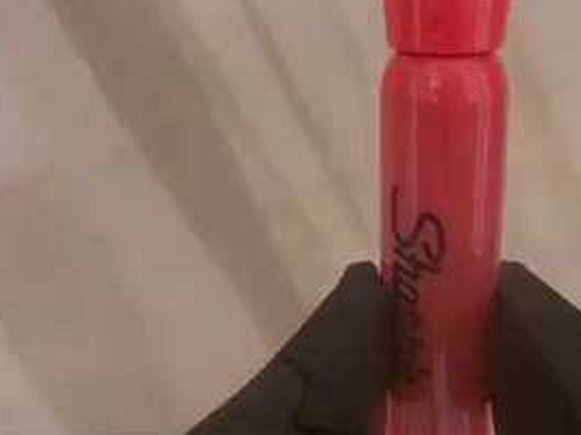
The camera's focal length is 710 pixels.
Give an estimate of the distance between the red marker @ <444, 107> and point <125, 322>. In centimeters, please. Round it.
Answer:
15
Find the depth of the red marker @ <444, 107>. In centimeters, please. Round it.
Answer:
11
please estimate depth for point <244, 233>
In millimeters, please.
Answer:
217
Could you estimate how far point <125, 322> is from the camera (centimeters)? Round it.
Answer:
23
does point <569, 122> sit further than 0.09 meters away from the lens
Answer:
yes
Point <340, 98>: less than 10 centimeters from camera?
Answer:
no
